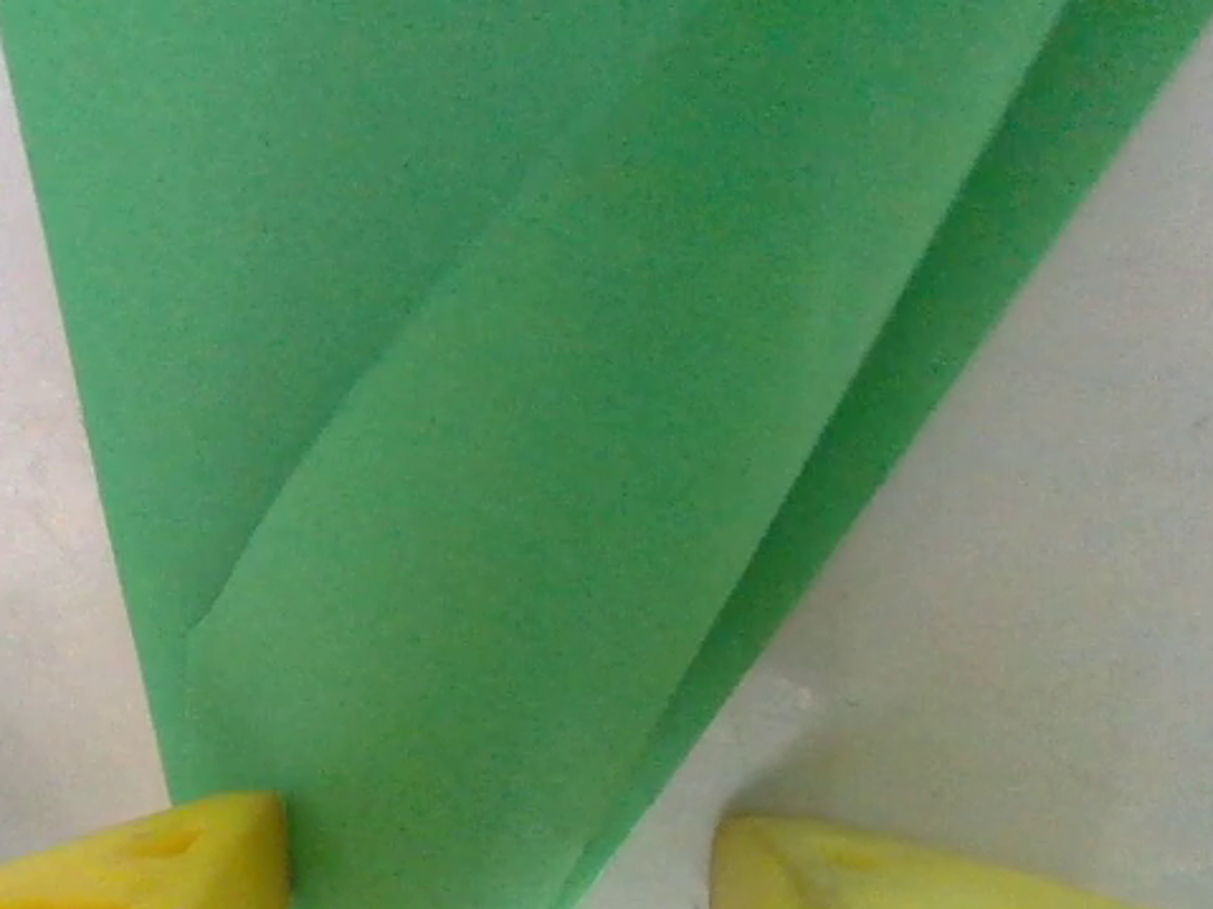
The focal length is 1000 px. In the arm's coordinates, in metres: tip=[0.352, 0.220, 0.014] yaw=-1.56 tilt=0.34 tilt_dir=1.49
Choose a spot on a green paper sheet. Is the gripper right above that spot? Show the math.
Green paper sheet: at (530, 244)
Spot straight below the gripper: (520, 842)
Offset right in the picture: about 0.000 m
Offset up in the picture: about 0.056 m
Picture right, in the arm's axes = (cos(yaw), sin(yaw)) = (cos(-1.56), sin(-1.56)) = (0.011, -1.000)
Picture up, in the arm's axes = (-sin(yaw), cos(yaw)) = (1.000, 0.011)
Move = offset right * picture right + offset up * picture up = 0.000 * (0.011, -1.000) + 0.056 * (1.000, 0.011) = (0.056, 0.001) m
New position = tip + move = (0.352, 0.220) + (0.056, 0.001) = (0.408, 0.221) m
Length of the move = sqrt(0.056^2 + 0.001^2) = 0.056 m
Lined up (within 0.02 m)? 0.056 >= 0.02, so no
